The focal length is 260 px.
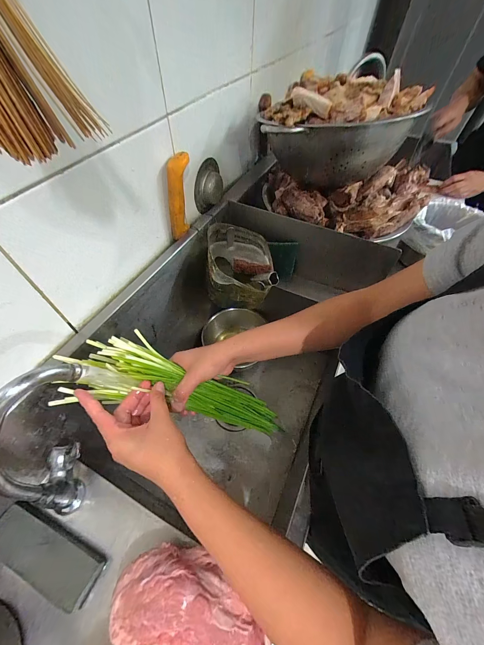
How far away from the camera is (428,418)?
196 mm

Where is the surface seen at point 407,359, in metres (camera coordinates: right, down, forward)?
(0.151, 0.033, 0.234)

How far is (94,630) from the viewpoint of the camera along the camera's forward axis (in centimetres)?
30.3

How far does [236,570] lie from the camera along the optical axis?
0.235m

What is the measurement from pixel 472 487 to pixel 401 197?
2.007 feet

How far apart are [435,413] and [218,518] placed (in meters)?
0.219

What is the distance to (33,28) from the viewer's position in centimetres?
12.9

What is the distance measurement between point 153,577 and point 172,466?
129 millimetres

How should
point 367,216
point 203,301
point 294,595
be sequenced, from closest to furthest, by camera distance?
point 294,595
point 367,216
point 203,301

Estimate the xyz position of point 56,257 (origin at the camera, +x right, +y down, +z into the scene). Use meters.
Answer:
(-0.233, -0.081, 0.323)

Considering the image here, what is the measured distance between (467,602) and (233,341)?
30.7 centimetres

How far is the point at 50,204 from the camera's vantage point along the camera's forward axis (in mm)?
287

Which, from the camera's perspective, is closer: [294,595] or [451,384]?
[451,384]

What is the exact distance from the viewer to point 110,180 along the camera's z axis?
1.113 feet

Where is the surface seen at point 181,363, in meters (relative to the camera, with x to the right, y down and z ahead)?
(-0.089, 0.061, 0.380)

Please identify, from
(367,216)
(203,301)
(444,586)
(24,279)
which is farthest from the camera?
(203,301)

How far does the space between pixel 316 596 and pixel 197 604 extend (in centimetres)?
13.0

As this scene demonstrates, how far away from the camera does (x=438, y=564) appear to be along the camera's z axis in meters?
0.145

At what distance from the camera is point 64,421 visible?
0.380 metres

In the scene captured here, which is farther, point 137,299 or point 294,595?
point 137,299

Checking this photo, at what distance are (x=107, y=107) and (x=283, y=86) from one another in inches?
22.56

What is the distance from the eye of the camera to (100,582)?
0.332 metres

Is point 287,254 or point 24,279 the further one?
point 287,254
